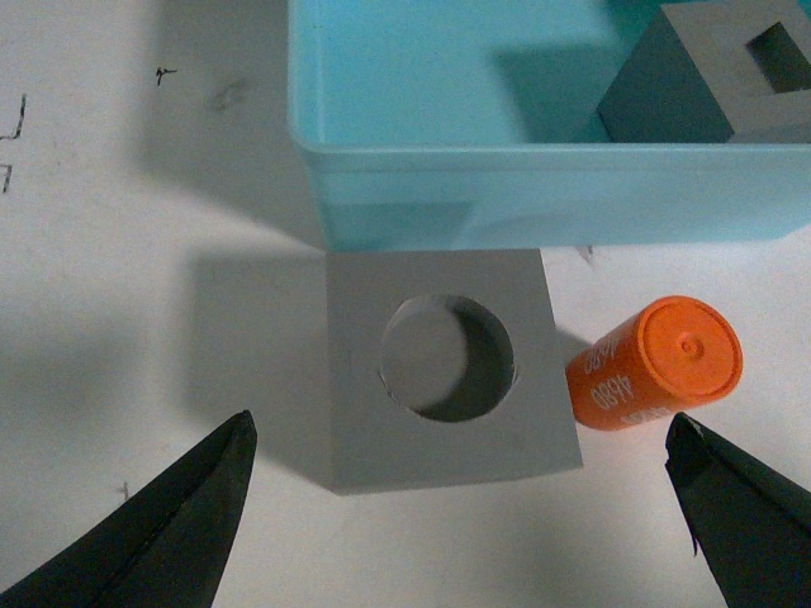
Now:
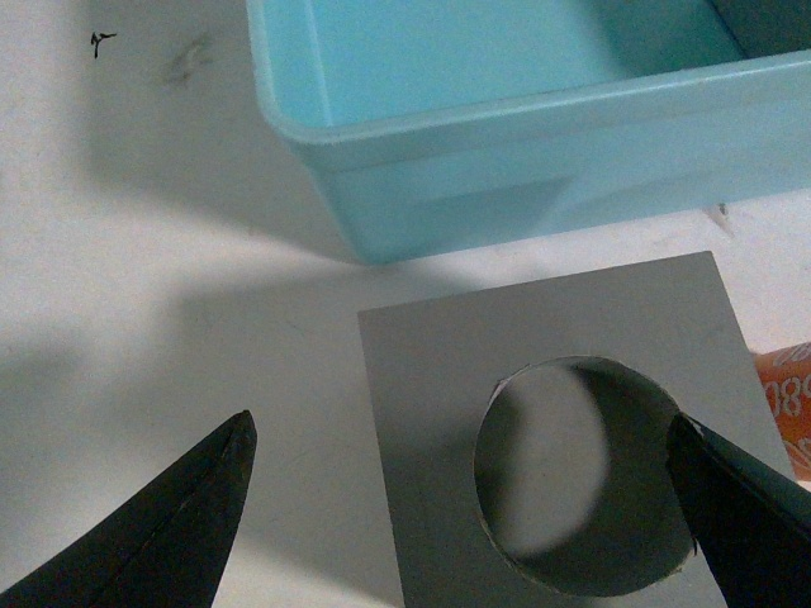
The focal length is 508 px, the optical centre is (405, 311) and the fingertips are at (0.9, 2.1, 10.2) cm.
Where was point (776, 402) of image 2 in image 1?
[590, 363]
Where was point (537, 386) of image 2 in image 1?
[429, 315]
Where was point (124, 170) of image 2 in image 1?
[167, 165]
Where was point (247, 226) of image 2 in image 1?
[253, 215]
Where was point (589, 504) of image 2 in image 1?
[451, 387]
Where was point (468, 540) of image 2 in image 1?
[372, 381]
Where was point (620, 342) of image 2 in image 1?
[477, 290]
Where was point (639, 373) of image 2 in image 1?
[485, 308]
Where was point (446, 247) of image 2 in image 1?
[391, 245]
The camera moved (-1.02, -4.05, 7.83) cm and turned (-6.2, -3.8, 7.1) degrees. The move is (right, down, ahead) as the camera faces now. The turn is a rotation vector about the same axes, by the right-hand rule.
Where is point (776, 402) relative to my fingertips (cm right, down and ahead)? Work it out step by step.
Match in image 1: (590, 363)
Lens distortion: small
Corrected for the turn = (590, 363) rotated by (6.2, 3.8, -7.1) degrees = (630, 283)
Shift in x = 630 - 776 = -146 px
Pixels from centre = 630 - 405 = 225 px
Depth = (focal length * move right - pixels from centre * move ahead) / shift = (508 * (-1.02) - 225 * 7.83) / (-146) = (-518.16 - 1761.75) / (-146) = -2279.91 / (-146) = 15.6 cm
Right of the camera ~ 11.6 cm
Down from the camera ~ 2.8 cm
From the fingertips = (right, down, depth) - fingertips = (11.6, 2.8, 15.6) - (0.9, 2.1, 10.2) = (10.7, 0.7, 5.4) cm
Would closing now pinch that exact spot? no
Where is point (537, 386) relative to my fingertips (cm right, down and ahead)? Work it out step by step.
Match in image 1: (429, 315)
Lens distortion: small
Corrected for the turn = (429, 315) rotated by (6.2, 3.8, -7.1) degrees = (460, 255)
Shift in y = 255 - 386 = -131 px
Pixels from centre = 255 - 311 = -56 px
Depth = (focal length * move down - pixels from centre * move ahead) / shift = (508 * (-4.05) - (-56) * 7.83) / (-131) = (-2057.4 - (-438.48)) / (-131) = -1618.92 / (-131) = 12.4 cm
Right of the camera = (x - centre x) * depth / focal length = (537 - 405) * 12.4 / 508 = 3.2 cm
Down from the camera = (y - centre y) * depth / focal length = (386 - 311) * 12.4 / 508 = 1.8 cm
From the fingertips = (right, down, depth) - fingertips = (3.2, 1.8, 12.4) - (0.9, 2.1, 10.2) = (2.3, -0.3, 2.2) cm
Would closing now pinch that exact spot? no
